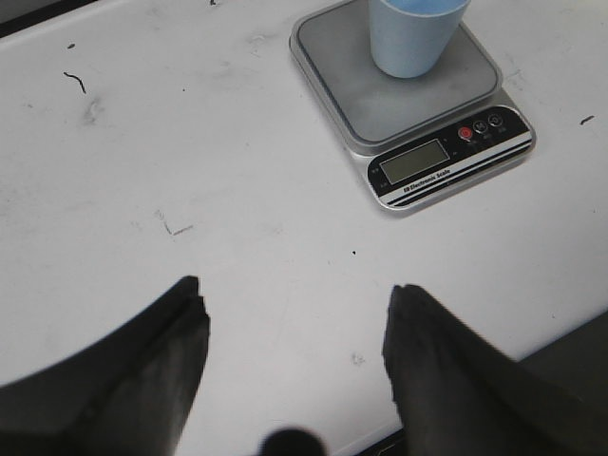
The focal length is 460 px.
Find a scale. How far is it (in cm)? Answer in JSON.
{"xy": [433, 133], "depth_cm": 39.1}
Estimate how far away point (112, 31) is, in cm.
47.3
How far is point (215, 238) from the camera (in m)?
0.383
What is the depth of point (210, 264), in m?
0.374
